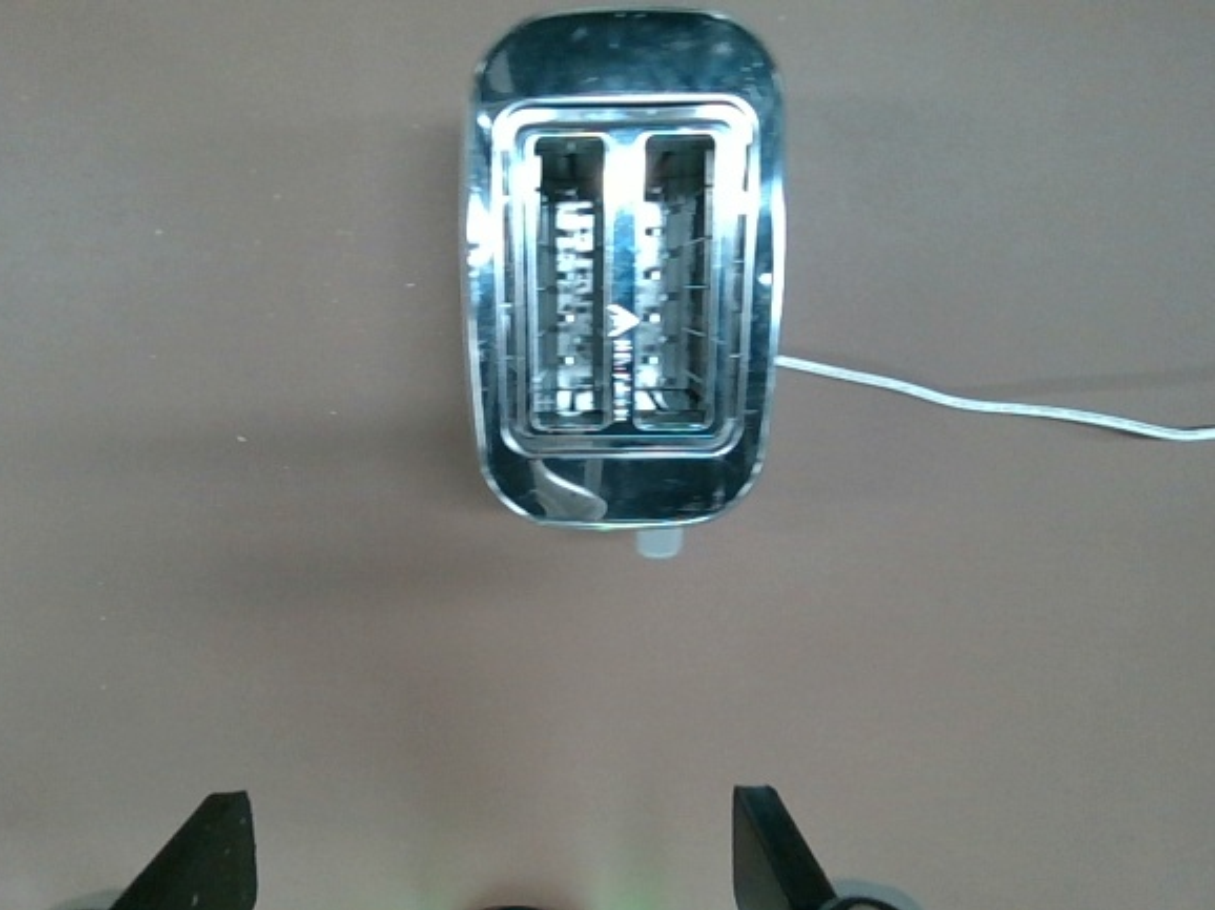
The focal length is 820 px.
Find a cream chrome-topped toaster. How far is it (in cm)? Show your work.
Pixel: (625, 274)
Opposite edges: (465, 269), (783, 269)
Size in pixels = 783 - 465 = 318 px
Real size ≈ 15.3 cm
Depth = focal length * real size / size in pixels = 820 * 15.3 / 318 = 39.5 cm
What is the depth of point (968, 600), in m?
0.61
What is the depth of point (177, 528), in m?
0.62
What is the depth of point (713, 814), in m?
0.67
